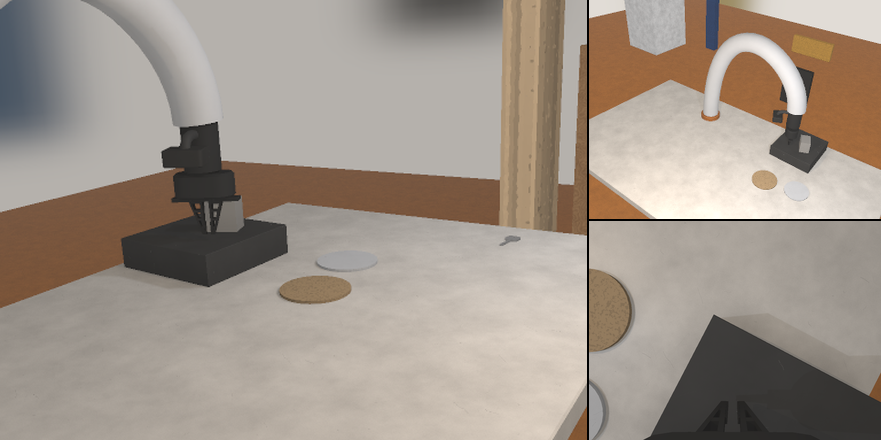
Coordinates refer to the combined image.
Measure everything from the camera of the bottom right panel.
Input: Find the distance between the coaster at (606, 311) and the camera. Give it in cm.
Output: Its depth is about 16.1 cm.
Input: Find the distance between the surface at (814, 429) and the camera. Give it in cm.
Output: Its depth is about 12.2 cm.
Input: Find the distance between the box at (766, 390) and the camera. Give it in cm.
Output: Its depth is about 12.1 cm.
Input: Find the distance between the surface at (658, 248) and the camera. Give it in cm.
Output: Its depth is about 16.3 cm.
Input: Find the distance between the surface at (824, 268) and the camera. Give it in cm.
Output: Its depth is about 16.5 cm.
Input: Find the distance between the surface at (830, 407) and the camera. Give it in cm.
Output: Its depth is about 12.1 cm.
